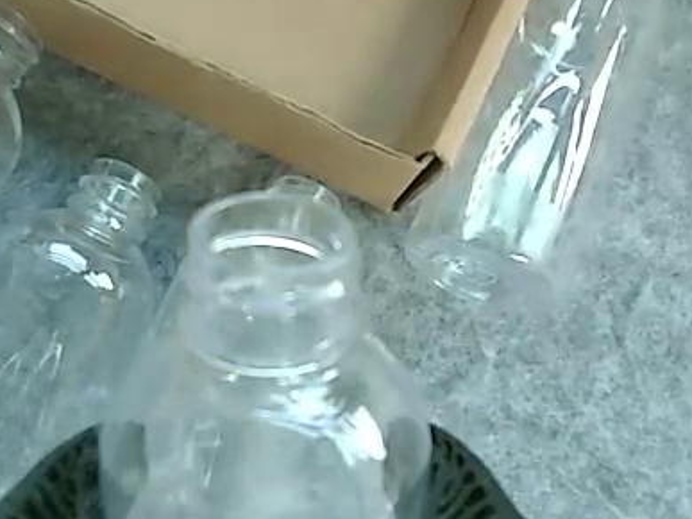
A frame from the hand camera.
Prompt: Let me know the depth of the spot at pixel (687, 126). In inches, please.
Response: Depth: 9.9 inches.

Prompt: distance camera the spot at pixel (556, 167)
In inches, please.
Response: Roughly 9.4 inches from the viewpoint.

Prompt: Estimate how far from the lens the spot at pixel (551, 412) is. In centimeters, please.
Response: The camera is 22.0 centimeters from the spot at pixel (551, 412).

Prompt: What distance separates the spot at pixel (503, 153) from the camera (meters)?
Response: Approximately 0.236 meters.

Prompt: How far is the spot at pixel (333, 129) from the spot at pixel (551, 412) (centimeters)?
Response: About 9.8 centimeters apart.

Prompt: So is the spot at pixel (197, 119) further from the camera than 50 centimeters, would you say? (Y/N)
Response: N

